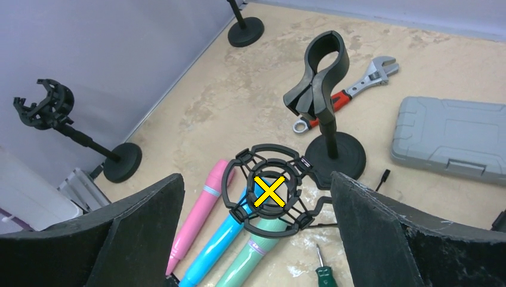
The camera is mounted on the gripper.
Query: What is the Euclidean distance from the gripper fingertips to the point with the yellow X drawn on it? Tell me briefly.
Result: roughly 32.6 centimeters
